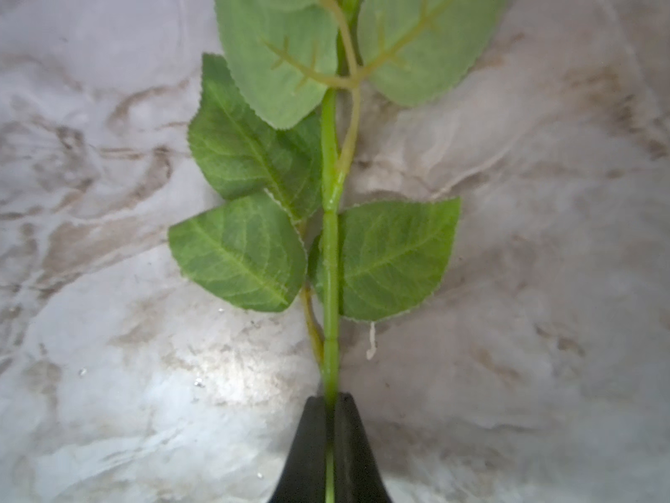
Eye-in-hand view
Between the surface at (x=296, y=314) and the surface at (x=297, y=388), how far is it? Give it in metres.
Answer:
About 0.025 m.
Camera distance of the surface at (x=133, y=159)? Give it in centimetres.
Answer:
About 9.8 cm.
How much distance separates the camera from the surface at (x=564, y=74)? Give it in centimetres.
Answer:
About 8.3 cm.
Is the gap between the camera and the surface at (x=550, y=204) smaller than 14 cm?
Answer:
Yes.
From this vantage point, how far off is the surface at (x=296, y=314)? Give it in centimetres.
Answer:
About 9.6 cm.
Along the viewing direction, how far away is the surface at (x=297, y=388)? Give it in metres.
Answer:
About 0.098 m.
